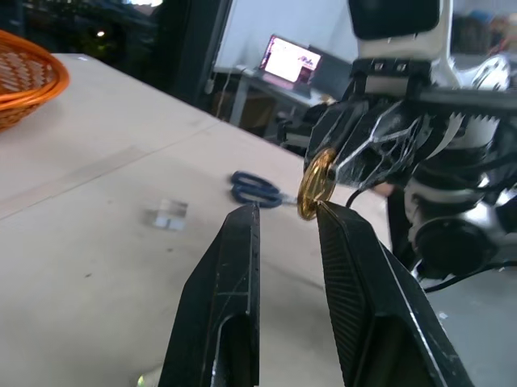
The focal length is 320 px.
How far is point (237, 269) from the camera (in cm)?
6.6
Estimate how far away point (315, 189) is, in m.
0.103
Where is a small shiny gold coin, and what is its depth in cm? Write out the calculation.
Pixel: (317, 189)
Opposite edges: (304, 218), (332, 149)
Span in the image = √((332 - 304)² + (218 - 149)²) = 74 px
Actual span ≈ 2.5 cm
Distance = focal length · actual span / span in the image = 320 · 2.5 / 74 = 10.8 cm
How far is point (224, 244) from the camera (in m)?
0.073
